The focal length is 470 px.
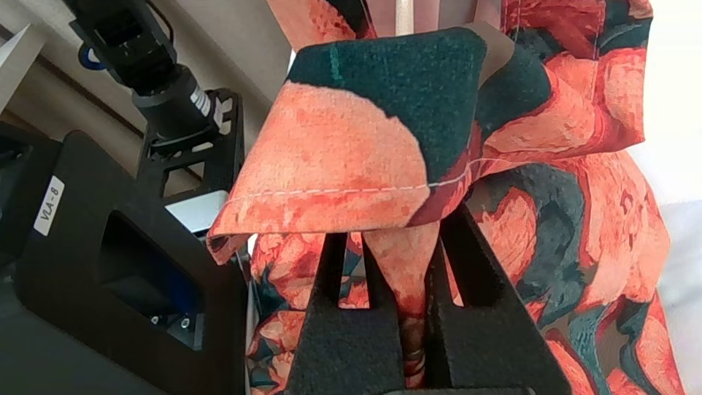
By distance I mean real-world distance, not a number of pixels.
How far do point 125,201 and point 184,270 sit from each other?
0.290 ft

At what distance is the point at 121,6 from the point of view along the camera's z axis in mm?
480

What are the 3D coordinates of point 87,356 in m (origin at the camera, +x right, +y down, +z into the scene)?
(-0.166, 0.100, 0.299)

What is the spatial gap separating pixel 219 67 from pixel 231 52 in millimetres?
47

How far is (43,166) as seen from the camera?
303 millimetres

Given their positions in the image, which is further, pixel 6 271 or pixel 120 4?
pixel 120 4

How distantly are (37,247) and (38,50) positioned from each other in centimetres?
120.7

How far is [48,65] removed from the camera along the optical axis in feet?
4.223

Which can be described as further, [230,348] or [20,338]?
[230,348]

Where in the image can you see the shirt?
(353, 155)

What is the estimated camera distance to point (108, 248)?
1.279ft

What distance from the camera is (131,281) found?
16.86 inches

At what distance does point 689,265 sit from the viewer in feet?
0.977

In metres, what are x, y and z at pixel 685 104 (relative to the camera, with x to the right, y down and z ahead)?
(0.256, -0.072, 0.351)

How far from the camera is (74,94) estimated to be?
4.442 ft

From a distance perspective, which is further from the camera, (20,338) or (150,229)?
(150,229)

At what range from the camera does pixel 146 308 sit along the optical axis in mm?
470

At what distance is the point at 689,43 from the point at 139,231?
0.473m
